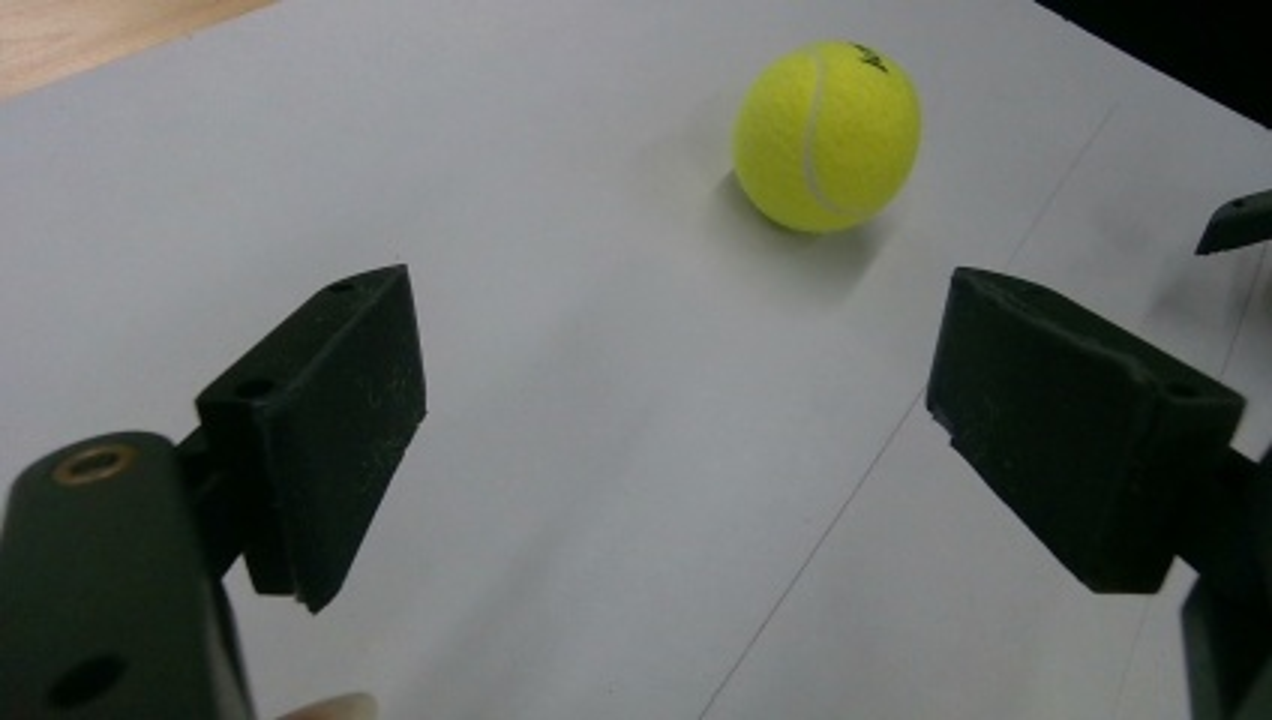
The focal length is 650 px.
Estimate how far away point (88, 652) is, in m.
0.046
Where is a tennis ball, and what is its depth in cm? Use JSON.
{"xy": [829, 127], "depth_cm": 21.0}
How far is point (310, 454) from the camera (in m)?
0.072
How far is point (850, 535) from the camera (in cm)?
19.8
